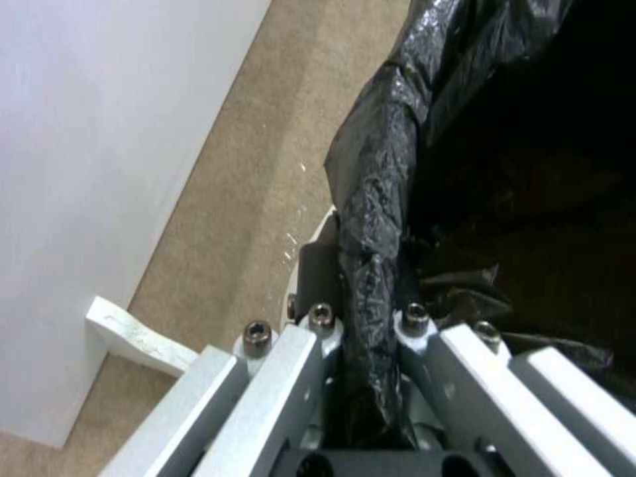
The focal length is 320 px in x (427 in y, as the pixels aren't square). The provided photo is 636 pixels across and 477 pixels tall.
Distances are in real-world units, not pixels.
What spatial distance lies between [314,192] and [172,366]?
1.130 feet

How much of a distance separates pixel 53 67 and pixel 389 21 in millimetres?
887

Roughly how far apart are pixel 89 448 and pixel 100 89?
33.7 centimetres

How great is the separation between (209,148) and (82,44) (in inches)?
13.88

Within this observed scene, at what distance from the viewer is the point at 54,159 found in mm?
281

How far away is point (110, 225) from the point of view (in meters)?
0.383

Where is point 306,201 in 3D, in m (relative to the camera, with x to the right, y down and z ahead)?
(-0.021, -0.053, 0.629)

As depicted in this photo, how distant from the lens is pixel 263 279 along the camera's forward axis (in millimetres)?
550

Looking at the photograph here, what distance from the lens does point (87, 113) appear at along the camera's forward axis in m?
0.307

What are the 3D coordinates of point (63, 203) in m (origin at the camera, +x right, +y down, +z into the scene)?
(-0.239, -0.024, 0.303)

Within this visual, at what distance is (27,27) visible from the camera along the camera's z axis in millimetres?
232

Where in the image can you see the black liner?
(373, 218)

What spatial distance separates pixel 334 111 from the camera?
29.36 inches

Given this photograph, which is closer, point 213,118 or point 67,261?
point 67,261

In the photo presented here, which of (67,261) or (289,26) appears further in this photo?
(289,26)

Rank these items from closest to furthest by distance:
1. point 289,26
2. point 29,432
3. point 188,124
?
point 29,432 → point 188,124 → point 289,26

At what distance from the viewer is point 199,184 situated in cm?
60.1

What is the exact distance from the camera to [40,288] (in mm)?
297
